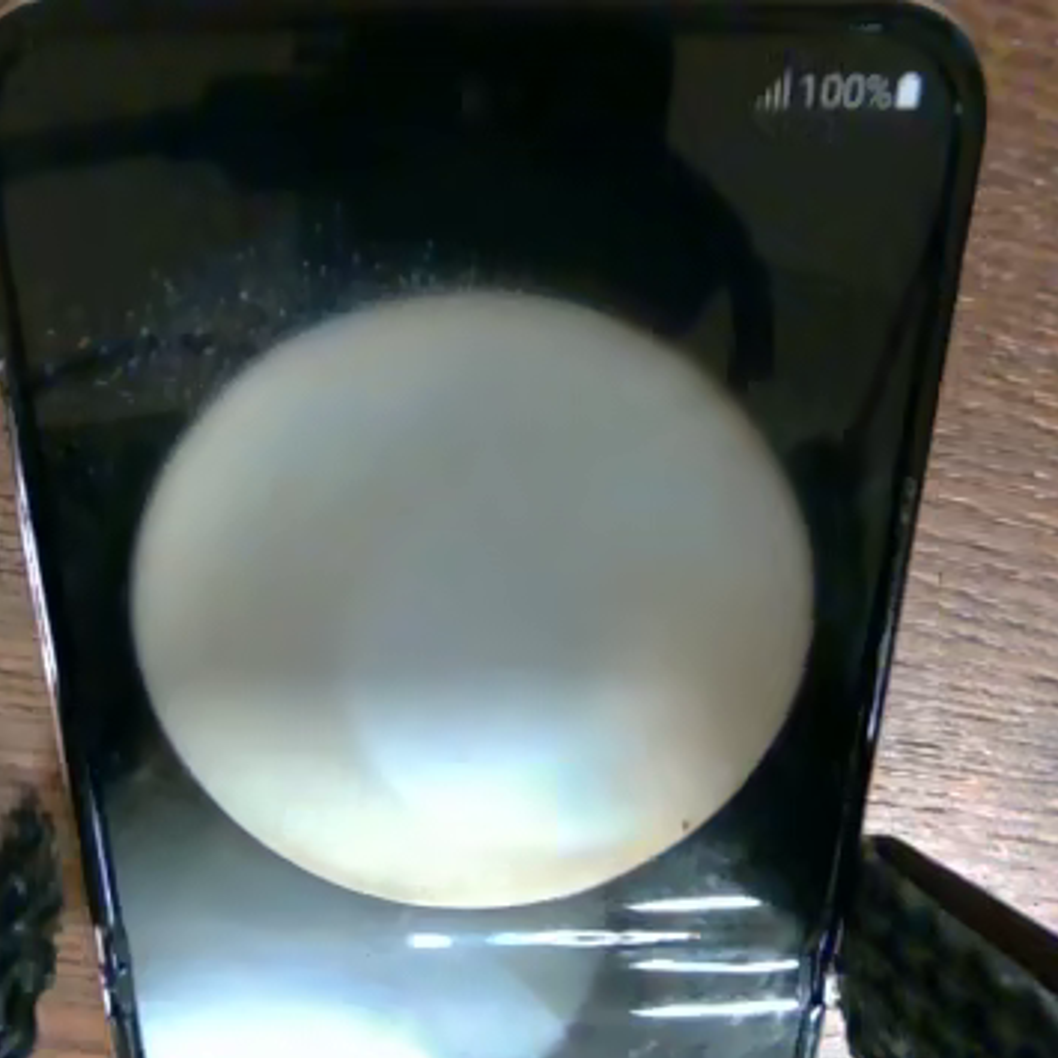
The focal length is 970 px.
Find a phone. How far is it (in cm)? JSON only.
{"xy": [463, 567], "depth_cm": 8.0}
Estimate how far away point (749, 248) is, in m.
0.08
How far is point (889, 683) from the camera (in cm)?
9.5
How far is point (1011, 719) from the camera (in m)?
0.10
